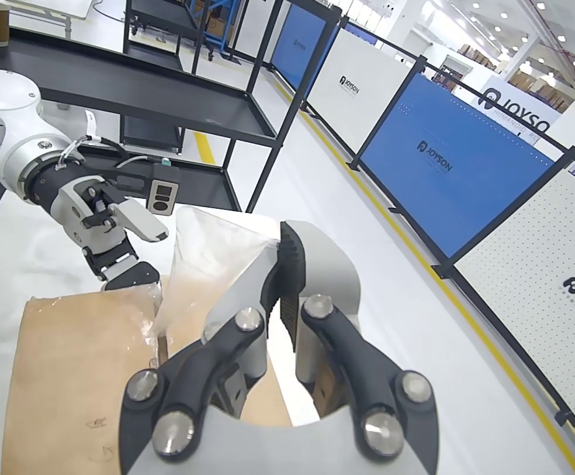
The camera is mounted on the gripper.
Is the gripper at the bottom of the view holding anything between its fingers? No, nothing visible
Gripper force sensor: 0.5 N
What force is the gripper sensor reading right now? The gripper force sensor reads 0.5 N.
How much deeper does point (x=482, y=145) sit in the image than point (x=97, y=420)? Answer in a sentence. It's 155.6 cm farther away.
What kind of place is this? An industrial or warehouse-like indoor space
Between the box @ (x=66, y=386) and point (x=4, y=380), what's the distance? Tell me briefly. Close to 19.3 cm.
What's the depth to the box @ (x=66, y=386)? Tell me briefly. Roughly 24.7 cm from the viewpoint.
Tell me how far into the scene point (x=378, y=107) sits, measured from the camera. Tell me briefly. About 229.5 cm.
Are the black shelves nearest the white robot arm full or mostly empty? Mostly empty
